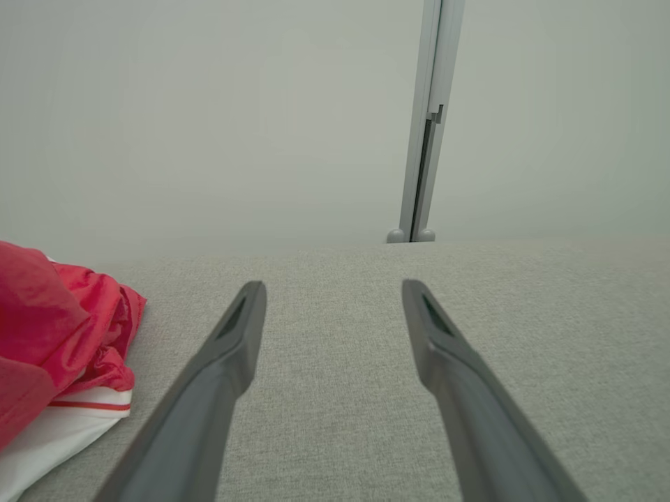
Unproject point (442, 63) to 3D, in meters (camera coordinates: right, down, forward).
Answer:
(0.199, -0.346, 0.638)

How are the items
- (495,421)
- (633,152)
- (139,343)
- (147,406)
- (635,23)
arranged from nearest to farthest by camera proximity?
(495,421)
(147,406)
(139,343)
(635,23)
(633,152)

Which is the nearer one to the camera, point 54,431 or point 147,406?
point 54,431

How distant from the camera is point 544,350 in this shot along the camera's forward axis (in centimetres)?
26.0

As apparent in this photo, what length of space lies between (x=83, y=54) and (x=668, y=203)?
4.253 feet

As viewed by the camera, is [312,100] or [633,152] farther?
[633,152]

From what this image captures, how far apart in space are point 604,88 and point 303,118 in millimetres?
607

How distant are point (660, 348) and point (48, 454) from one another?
43.2cm

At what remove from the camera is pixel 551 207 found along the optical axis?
79.7 centimetres

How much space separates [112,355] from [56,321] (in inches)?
1.58

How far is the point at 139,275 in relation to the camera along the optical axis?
386 millimetres

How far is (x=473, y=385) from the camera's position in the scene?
0.221 feet

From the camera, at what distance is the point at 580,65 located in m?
0.651

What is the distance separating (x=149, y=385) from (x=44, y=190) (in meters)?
0.645

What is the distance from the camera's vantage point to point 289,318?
30.0cm

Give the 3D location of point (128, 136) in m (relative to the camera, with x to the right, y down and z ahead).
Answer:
(-0.380, -0.211, 0.637)

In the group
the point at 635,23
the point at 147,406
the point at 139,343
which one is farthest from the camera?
the point at 635,23

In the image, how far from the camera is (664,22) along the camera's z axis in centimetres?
62.4

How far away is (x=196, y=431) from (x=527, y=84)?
0.805m

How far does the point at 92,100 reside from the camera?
602 mm

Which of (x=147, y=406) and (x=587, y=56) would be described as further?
(x=587, y=56)

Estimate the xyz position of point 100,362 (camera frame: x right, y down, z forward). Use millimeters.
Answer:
(-142, 68, 204)

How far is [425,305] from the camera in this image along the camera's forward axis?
0.093 metres
